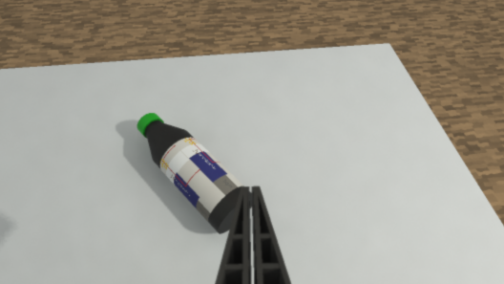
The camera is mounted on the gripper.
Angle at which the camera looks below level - 55 degrees
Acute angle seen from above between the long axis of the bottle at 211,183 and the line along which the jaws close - 47 degrees
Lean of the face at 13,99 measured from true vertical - 90 degrees
